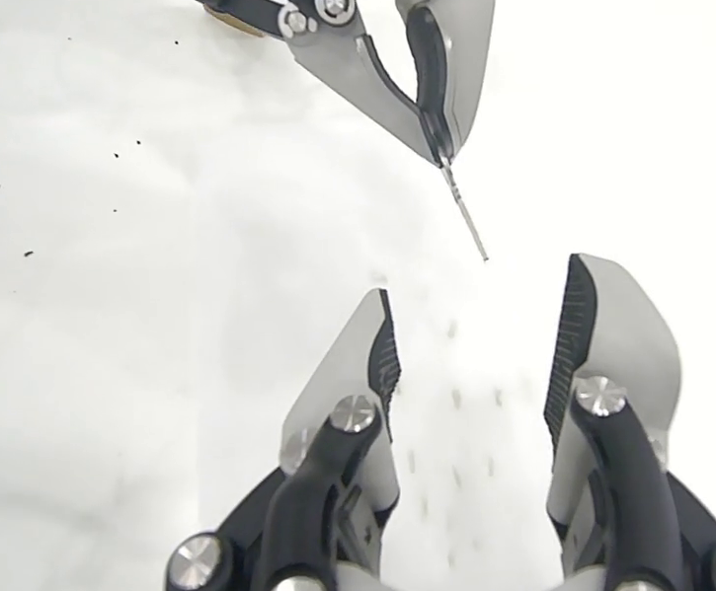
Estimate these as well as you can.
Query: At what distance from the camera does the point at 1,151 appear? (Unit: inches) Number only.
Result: 10.2
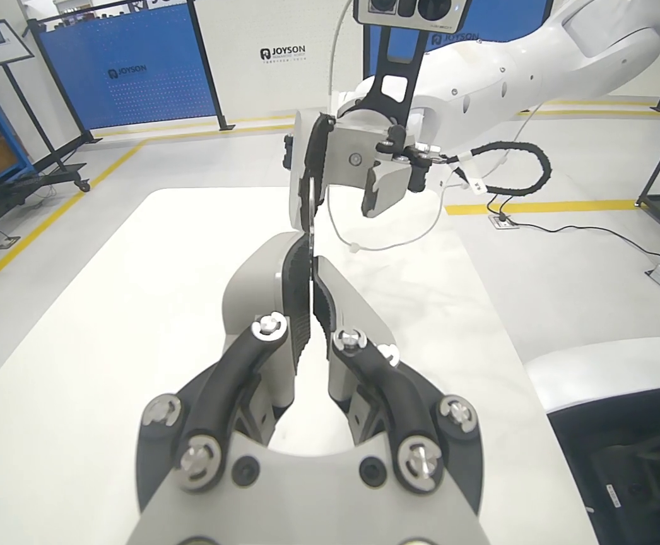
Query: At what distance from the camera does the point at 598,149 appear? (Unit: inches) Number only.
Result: 88.0
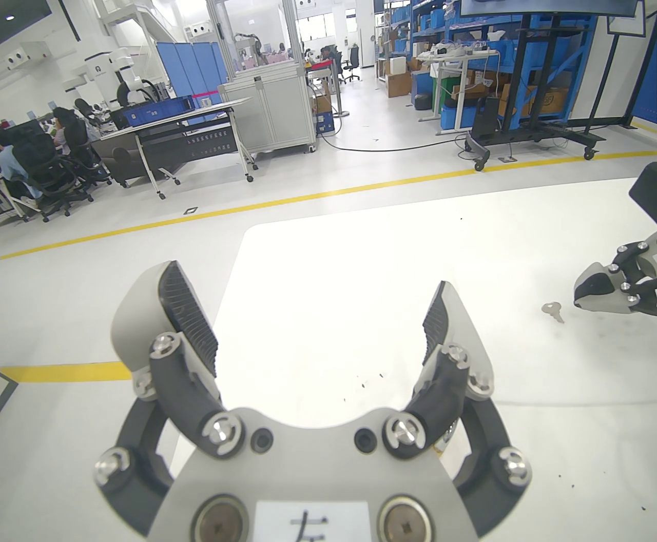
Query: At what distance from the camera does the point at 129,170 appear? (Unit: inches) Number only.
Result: 122.5
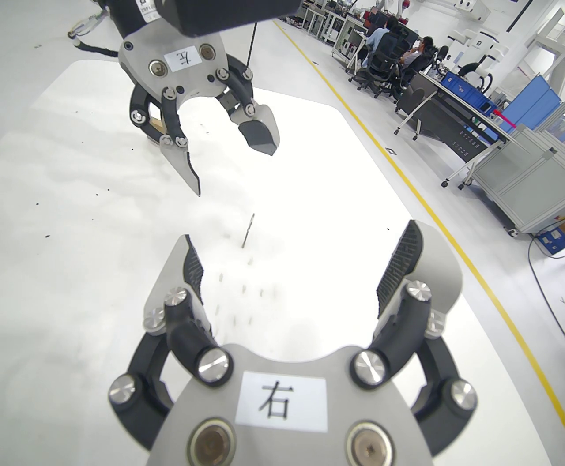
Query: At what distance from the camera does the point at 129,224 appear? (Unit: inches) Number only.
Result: 8.3
